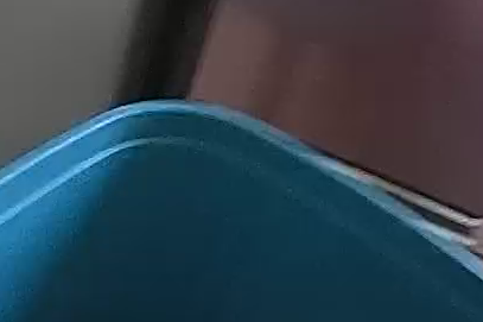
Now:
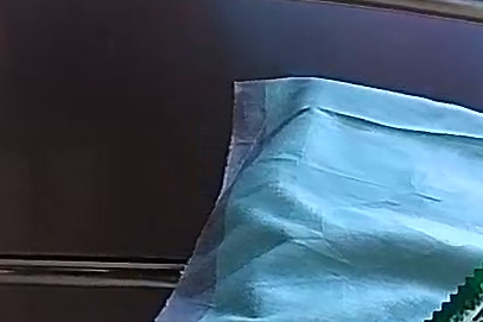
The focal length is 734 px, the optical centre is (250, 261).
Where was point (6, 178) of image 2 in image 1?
[291, 45]
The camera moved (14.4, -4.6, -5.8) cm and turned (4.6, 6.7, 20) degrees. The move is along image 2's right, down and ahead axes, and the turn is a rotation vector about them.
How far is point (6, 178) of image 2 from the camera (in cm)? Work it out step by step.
Match in image 1: (291, 45)
Lens distortion: too large to triangulate
Depth by eye ≈ 68.2 cm
